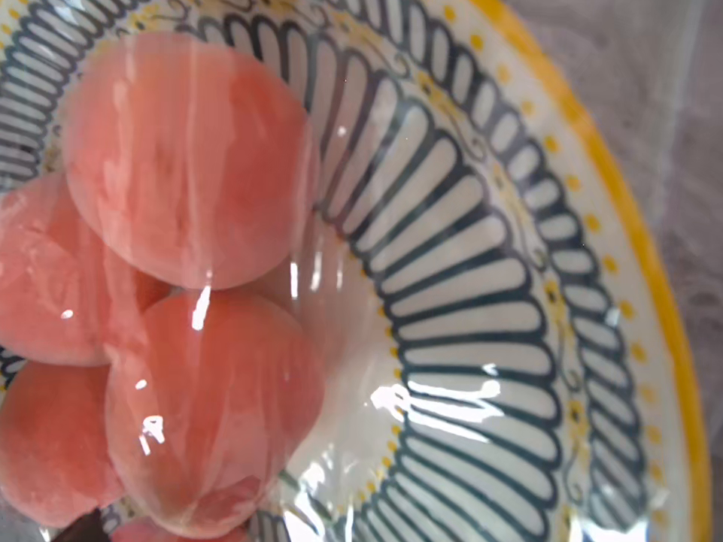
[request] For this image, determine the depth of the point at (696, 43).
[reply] 8.4 centimeters
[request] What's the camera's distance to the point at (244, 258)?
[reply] 10.5 centimeters
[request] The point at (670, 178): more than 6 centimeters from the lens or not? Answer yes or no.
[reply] yes
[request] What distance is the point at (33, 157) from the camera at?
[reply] 14.4 centimeters
